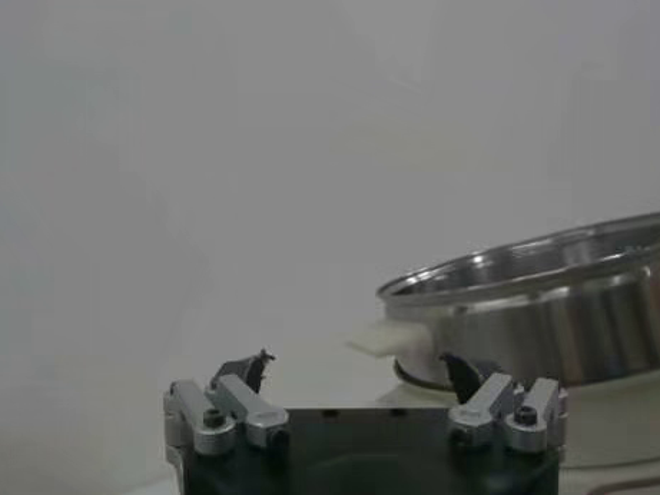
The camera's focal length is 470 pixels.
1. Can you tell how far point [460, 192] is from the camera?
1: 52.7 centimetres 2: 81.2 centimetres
2
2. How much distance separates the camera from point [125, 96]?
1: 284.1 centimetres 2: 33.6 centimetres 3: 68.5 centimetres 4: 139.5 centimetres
3
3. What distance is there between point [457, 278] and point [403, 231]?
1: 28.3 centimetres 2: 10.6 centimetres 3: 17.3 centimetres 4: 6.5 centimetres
1
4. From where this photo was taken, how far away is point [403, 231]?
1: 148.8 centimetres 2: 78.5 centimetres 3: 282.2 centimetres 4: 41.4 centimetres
2
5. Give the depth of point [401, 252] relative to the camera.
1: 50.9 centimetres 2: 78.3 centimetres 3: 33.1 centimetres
2
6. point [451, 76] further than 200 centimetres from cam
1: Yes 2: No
2
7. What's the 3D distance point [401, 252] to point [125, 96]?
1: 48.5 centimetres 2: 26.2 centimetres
1
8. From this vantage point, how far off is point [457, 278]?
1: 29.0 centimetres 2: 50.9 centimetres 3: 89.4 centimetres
2
